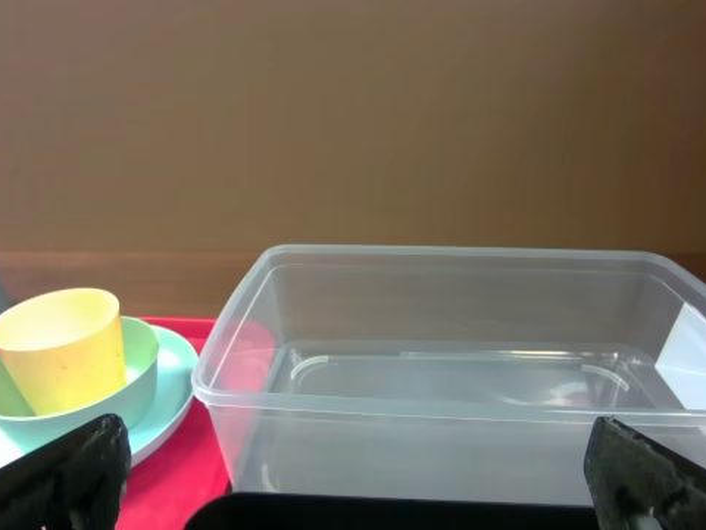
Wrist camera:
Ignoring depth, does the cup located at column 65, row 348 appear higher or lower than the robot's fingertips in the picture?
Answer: higher
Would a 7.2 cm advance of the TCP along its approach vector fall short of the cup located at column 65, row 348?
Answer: yes
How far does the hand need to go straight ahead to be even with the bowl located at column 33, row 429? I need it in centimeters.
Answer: approx. 14.8 cm
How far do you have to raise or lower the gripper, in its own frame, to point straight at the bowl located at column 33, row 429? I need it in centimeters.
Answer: 14.1 cm down
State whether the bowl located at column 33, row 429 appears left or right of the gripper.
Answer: left
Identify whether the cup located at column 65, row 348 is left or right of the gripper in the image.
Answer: left
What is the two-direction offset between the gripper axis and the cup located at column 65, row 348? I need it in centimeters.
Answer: 18.1 cm left / 9.7 cm down
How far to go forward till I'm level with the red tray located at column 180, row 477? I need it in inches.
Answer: approx. 5.9 in
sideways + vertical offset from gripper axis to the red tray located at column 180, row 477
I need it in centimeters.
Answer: 11.6 cm left / 18.4 cm down
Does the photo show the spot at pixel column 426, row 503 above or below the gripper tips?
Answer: below
